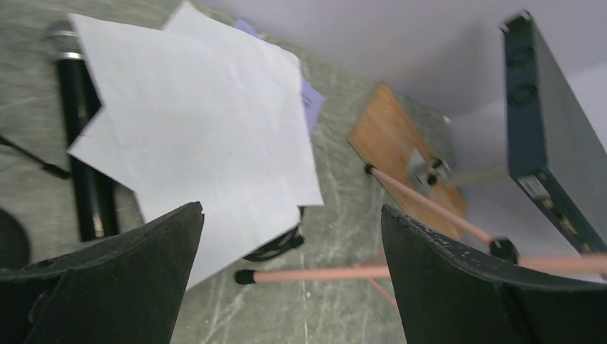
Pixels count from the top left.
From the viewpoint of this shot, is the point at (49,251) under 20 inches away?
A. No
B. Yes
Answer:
B
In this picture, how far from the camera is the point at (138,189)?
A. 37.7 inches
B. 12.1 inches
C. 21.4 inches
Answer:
B
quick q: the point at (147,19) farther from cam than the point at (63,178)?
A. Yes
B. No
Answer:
A
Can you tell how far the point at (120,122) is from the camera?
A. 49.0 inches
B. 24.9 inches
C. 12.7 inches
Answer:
C
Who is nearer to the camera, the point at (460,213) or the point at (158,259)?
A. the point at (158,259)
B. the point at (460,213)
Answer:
A
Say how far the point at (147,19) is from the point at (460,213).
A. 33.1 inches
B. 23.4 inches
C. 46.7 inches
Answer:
A
